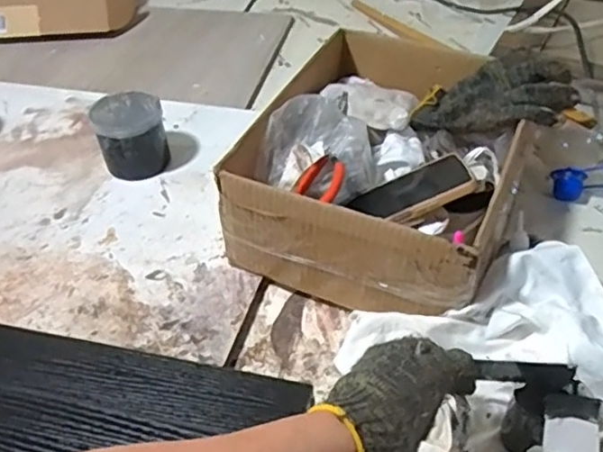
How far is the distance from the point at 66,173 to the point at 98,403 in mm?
395

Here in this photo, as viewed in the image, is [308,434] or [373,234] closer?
[308,434]

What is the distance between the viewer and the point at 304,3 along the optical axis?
1139mm

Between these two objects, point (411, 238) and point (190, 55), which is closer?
point (411, 238)

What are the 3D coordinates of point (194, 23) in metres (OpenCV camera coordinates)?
(-0.186, -0.351, 1.077)

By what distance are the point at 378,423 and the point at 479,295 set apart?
22.1 centimetres

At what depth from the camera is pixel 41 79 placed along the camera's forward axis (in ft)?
3.313

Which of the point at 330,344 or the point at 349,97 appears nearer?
the point at 330,344

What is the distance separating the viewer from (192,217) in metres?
0.707

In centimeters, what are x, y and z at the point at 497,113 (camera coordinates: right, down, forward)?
(20.3, -11.6, 62.9)

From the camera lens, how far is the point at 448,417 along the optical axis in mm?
375

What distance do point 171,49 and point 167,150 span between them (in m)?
0.306

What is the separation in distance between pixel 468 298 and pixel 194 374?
0.239 metres

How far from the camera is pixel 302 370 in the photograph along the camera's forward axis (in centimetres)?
56.1

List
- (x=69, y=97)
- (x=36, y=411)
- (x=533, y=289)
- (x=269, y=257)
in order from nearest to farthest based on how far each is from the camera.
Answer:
1. (x=36, y=411)
2. (x=533, y=289)
3. (x=269, y=257)
4. (x=69, y=97)

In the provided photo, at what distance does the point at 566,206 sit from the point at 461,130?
163 millimetres

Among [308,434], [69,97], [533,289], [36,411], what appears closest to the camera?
[308,434]

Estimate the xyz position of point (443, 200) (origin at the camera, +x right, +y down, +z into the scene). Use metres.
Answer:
(0.132, -0.024, 0.568)

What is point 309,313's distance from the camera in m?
0.608

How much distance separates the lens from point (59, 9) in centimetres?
105.1

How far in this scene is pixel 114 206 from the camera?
73.1 centimetres

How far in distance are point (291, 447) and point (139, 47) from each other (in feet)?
2.788

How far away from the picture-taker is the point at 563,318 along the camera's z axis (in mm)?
496
